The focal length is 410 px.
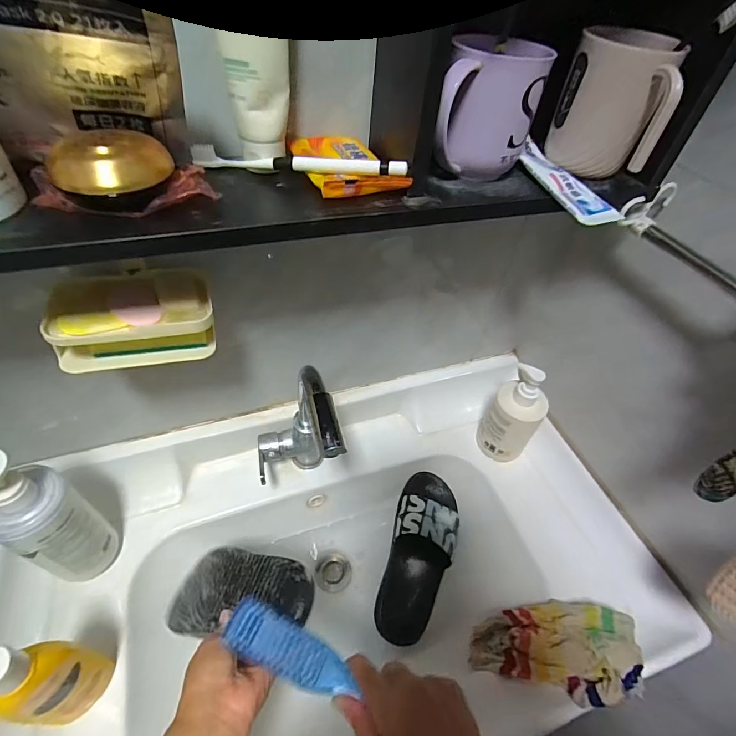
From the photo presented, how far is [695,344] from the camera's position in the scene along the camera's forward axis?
46.8cm

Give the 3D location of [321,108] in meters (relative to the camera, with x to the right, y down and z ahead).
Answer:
(-0.042, -0.232, 0.371)

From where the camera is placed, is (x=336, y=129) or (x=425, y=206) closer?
(x=425, y=206)

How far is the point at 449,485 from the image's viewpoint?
699 mm

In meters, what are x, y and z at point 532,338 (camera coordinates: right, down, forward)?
(0.276, -0.049, 0.695)

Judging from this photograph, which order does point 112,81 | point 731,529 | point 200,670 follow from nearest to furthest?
point 112,81 → point 200,670 → point 731,529

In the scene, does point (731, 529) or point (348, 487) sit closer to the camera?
point (731, 529)

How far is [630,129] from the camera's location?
0.37 meters

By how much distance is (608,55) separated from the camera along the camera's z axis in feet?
1.10

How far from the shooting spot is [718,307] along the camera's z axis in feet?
1.43

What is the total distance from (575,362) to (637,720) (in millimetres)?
612

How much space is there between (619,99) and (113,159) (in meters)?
0.41

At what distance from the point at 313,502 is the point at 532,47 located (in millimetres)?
618

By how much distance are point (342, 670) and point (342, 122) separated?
1.627 ft

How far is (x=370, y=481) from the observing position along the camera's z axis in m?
0.70

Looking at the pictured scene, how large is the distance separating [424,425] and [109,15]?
635 mm

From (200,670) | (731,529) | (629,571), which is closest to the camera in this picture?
(200,670)

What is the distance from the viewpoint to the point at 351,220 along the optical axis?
0.34 m

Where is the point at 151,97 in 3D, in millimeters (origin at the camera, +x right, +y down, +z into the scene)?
(-160, -200, 307)

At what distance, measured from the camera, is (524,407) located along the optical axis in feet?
2.00

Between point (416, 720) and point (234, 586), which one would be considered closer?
point (416, 720)

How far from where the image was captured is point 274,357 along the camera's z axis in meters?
0.59

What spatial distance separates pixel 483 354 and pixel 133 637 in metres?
0.68
